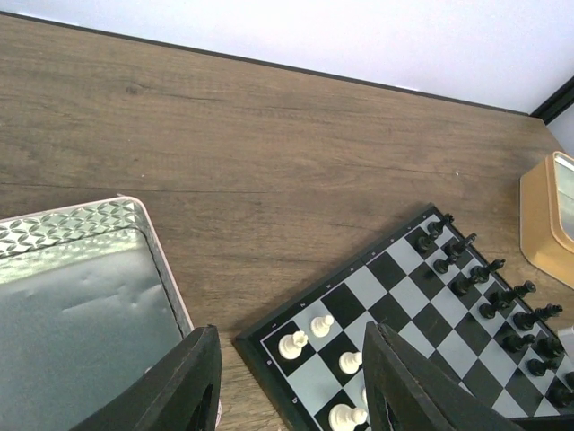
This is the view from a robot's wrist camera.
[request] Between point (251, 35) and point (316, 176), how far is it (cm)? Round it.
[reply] 24
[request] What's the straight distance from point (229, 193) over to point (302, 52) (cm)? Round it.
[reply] 29
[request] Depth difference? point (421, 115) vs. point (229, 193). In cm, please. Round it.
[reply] 20
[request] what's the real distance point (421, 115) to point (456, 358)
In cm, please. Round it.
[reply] 38
